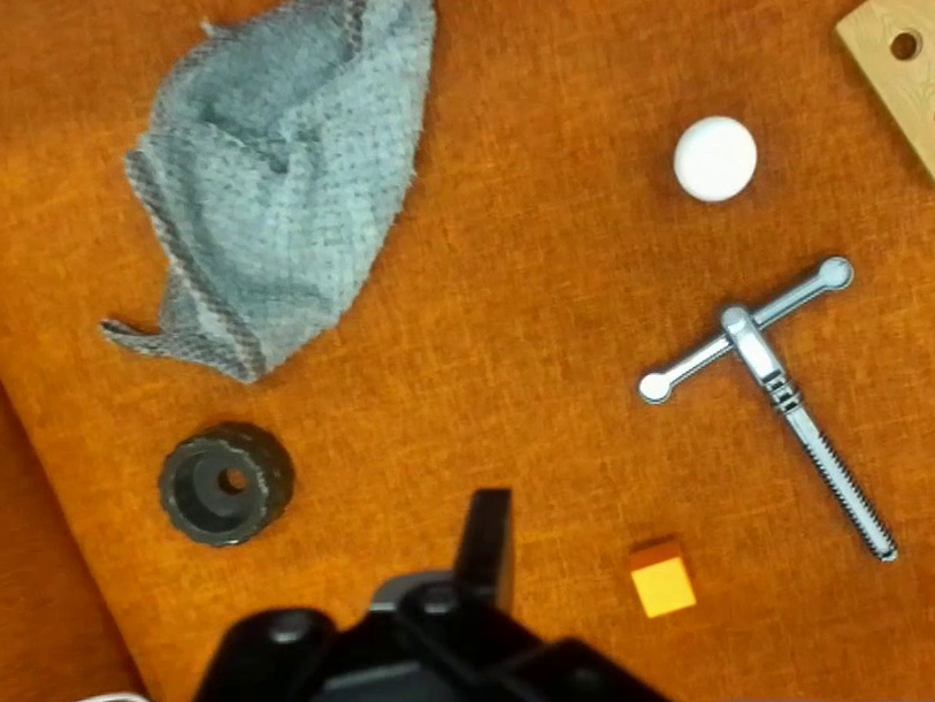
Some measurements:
2 centimeters: is the white ball seen at (715, 159) wider than that?
[a] Yes [b] No
a

For this image, determine the depth of the white ball seen at (715, 159).
[a] 36 centimeters [b] 60 centimeters
a

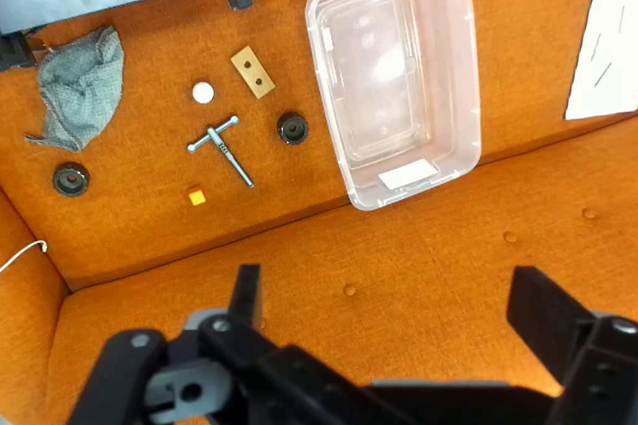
For this image, determine the depth of the white ball seen at (203, 93).
[a] 135 centimeters [b] 80 centimeters
b

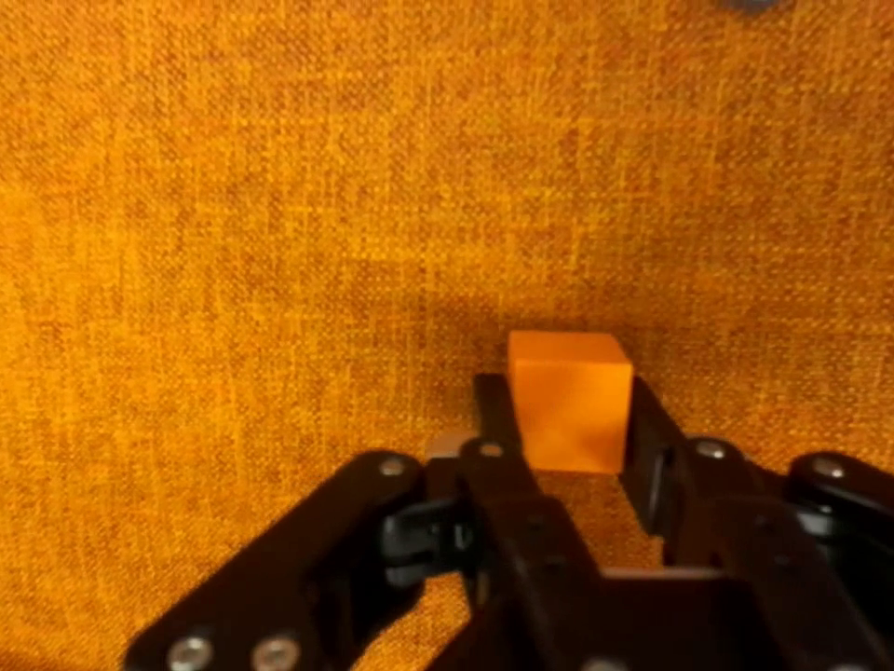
For this image, determine the depth of the orange block seen at (572, 410).
[a] 15 centimeters [b] 25 centimeters
a

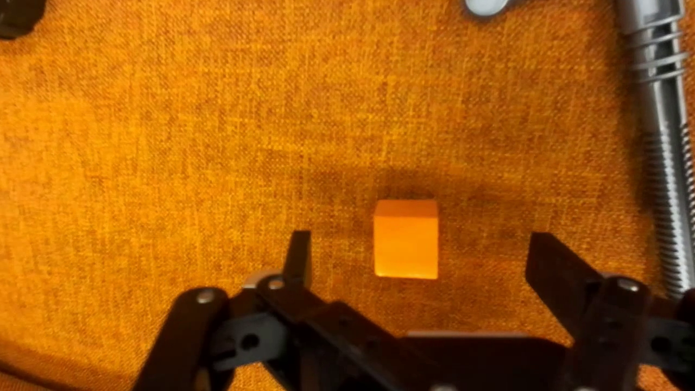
For this image, determine the depth of the orange block seen at (406, 239).
[a] 31 centimeters [b] 15 centimeters [c] 7 centimeters
b

